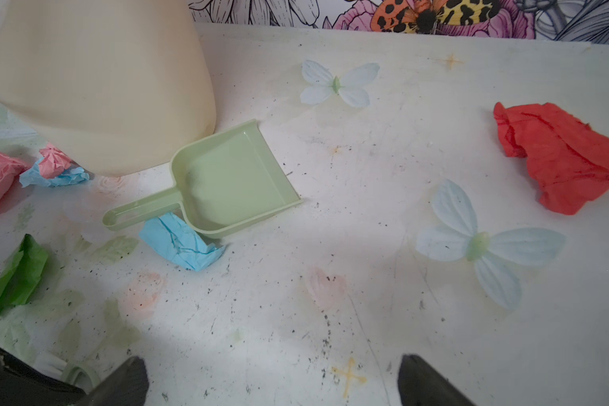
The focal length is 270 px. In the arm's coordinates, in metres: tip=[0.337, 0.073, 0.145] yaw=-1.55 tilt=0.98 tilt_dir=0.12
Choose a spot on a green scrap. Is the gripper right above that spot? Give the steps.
Green scrap: pixel (10, 284)
Where the gripper would land: (295, 373)
Error right in the image ≈ -0.289 m
Error up in the image ≈ 0.079 m
Image right, in the arm's axes = (cos(yaw), sin(yaw)) = (cos(-1.55), sin(-1.55)) = (0.021, -1.000)
Image up, in the arm's axes = (-sin(yaw), cos(yaw)) = (1.000, 0.021)
Move = error right × image right + error up × image up = -0.289 × (0.021, -1.000) + 0.079 × (1.000, 0.021) = (0.073, 0.291) m
Goal = tip + move = (0.337, 0.073) + (0.073, 0.291) = (0.410, 0.364) m
Length of the move = √(0.073² + 0.291²) = 0.300 m
Lined up (within 0.02 m)? 0.300 ≥ 0.02, so no
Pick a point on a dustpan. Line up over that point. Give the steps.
Dustpan: pixel (233, 181)
Where the gripper would land: (295, 373)
Error right in the image ≈ -0.061 m
Error up in the image ≈ 0.180 m
Image right, in the arm's axes = (cos(yaw), sin(yaw)) = (cos(-1.55), sin(-1.55)) = (0.021, -1.000)
Image up, in the arm's axes = (-sin(yaw), cos(yaw)) = (1.000, 0.021)
Move = error right × image right + error up × image up = -0.061 × (0.021, -1.000) + 0.180 × (1.000, 0.021) = (0.179, 0.065) m
Goal = tip + move = (0.337, 0.073) + (0.179, 0.065) = (0.516, 0.138) m
Length of the move = √(0.179² + 0.065²) = 0.190 m
Lined up before moving (within 0.02 m)? 0.190 ≥ 0.02, so no
